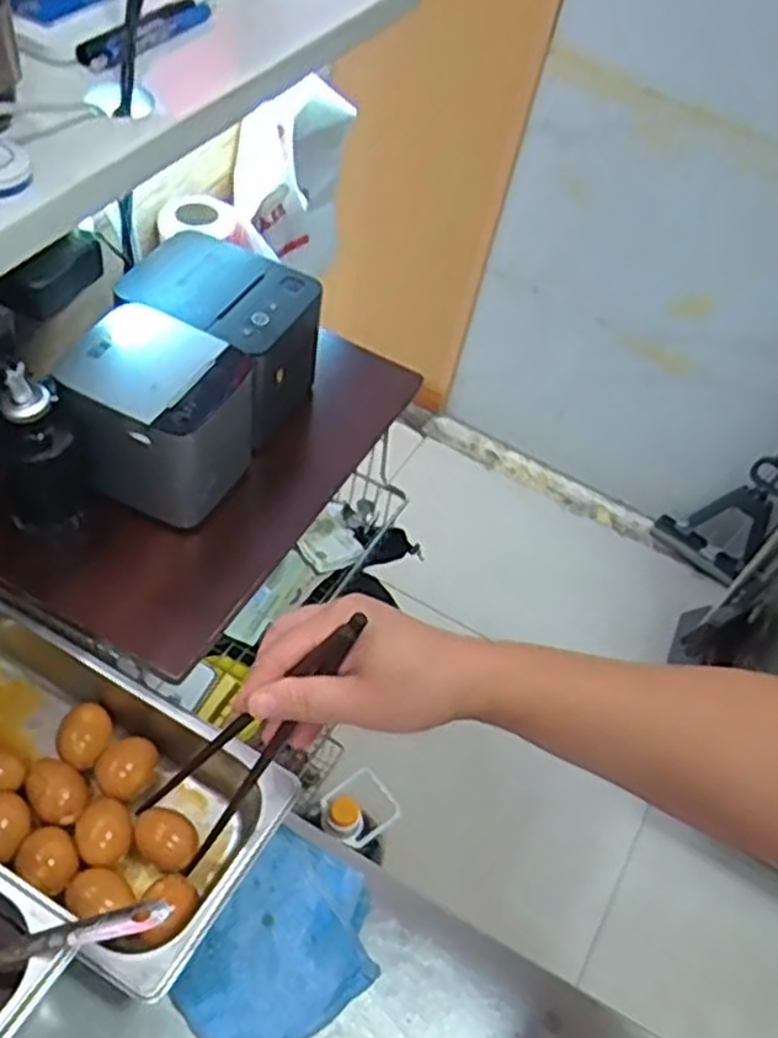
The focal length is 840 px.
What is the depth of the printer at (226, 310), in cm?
71.5
